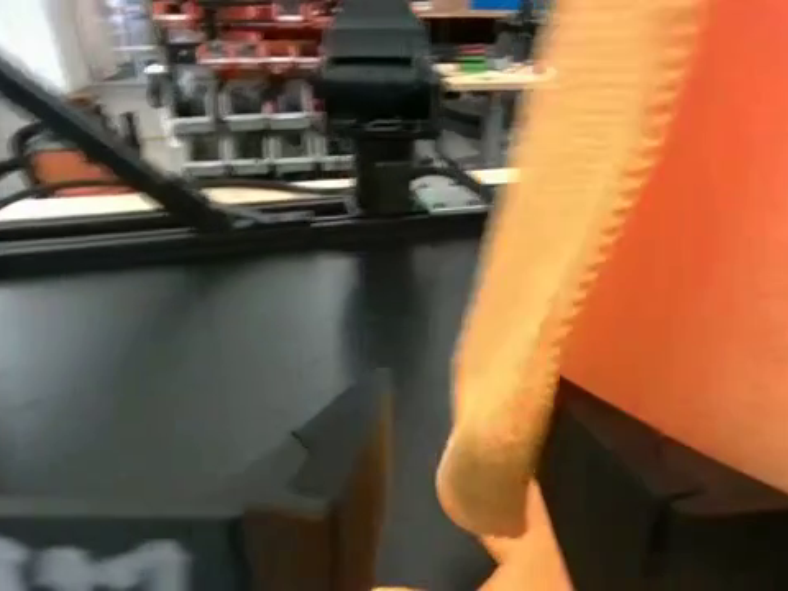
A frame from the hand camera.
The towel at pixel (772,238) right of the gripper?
yes
